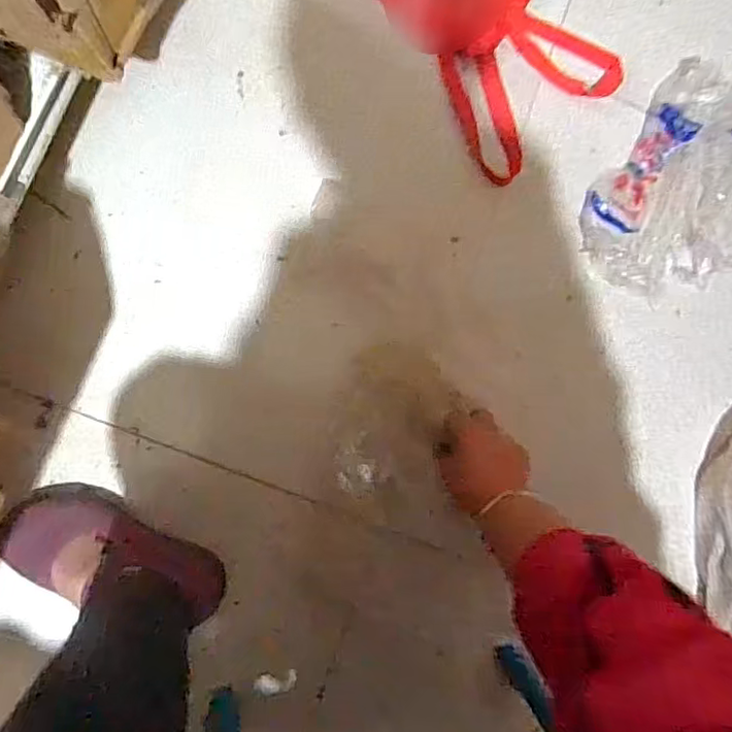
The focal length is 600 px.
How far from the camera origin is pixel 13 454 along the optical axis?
60.5 centimetres

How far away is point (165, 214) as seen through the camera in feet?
2.11

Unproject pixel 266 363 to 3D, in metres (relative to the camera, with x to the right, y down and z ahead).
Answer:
(-0.116, -0.005, 0.681)

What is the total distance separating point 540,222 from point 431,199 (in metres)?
0.14

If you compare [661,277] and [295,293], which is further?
[661,277]

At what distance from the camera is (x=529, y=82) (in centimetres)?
72.7

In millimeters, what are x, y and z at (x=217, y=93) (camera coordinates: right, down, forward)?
(-172, -316, 643)

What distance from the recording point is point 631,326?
2.561ft

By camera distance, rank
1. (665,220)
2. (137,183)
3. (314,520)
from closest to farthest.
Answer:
(137,183) < (314,520) < (665,220)

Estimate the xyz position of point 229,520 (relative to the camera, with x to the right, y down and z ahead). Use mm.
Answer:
(-155, 169, 681)

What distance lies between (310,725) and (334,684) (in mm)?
47

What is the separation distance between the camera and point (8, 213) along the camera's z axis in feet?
1.58

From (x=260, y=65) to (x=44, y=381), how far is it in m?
0.43

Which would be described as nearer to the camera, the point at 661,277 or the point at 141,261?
the point at 141,261

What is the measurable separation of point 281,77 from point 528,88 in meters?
0.31

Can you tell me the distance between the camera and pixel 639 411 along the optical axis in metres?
0.81

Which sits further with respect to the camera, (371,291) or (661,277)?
(661,277)

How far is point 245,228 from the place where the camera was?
0.67 m

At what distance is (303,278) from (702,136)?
513mm

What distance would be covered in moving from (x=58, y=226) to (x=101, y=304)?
0.323ft

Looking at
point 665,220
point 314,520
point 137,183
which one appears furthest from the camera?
point 665,220

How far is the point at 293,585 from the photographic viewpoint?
0.70 metres

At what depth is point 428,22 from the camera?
0.69 meters
